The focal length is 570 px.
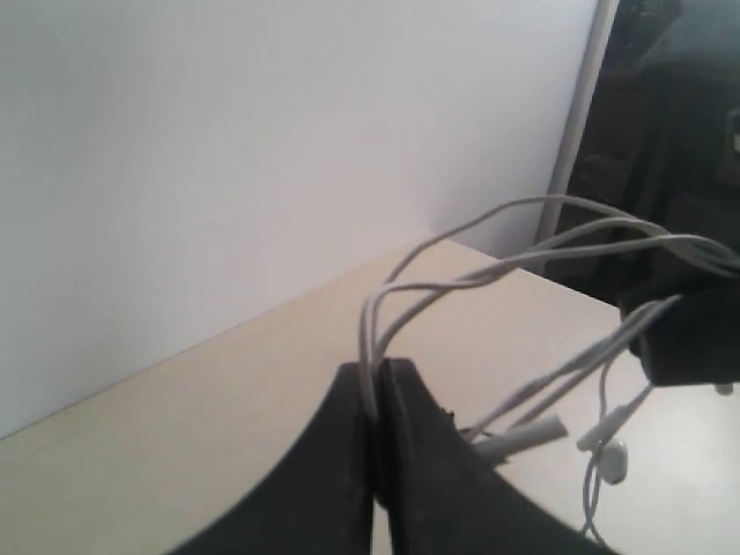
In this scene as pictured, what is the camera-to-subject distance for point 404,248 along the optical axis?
928mm

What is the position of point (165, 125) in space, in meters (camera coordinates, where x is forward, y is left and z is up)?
(0.519, 0.183, 0.115)

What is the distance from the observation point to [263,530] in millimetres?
63

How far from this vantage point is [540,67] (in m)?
1.057

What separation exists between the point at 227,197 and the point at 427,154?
0.374 metres

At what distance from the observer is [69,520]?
0.454 meters

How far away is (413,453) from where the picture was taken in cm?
8.0

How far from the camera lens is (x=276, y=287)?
28.54 inches

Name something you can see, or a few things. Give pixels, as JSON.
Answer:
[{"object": "dark stand", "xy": [698, 335]}, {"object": "earbud", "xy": [613, 461]}, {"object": "plug", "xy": [526, 435]}]

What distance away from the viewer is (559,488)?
0.538 metres

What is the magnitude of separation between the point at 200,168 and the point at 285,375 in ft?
0.797

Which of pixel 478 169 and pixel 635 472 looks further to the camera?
pixel 478 169

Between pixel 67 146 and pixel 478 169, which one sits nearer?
pixel 67 146

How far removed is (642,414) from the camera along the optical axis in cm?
64.4

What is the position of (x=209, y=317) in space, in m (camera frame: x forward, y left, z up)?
(0.654, 0.181, -0.075)

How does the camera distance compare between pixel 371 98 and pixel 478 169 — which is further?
pixel 478 169

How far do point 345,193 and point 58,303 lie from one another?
370 millimetres

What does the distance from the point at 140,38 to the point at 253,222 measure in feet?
0.765
